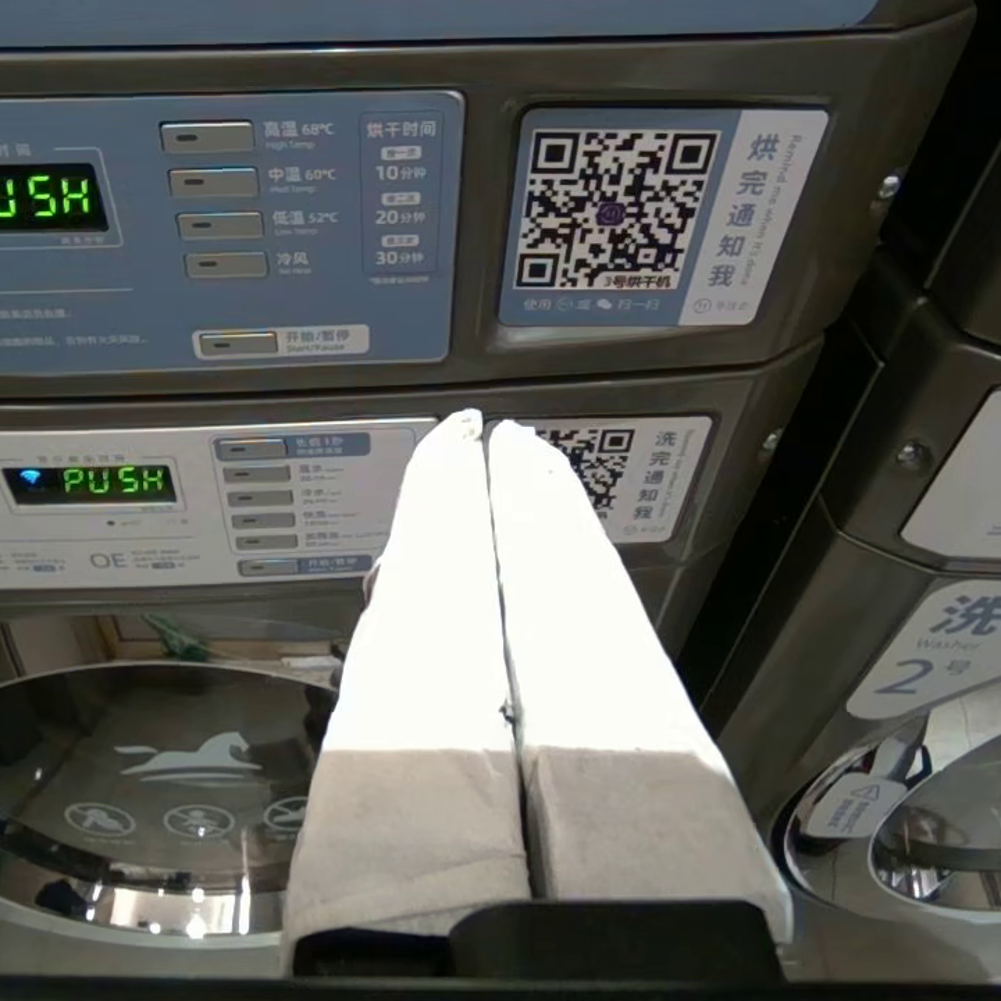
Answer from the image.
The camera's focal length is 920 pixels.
[request] Grasp planning: width of the QR sticker at <613, 182>?
[reply] Looks like 2.4 inches.
[request] the depth at the QR sticker at <613, 182>?
[reply] Looks like 12.0 inches.
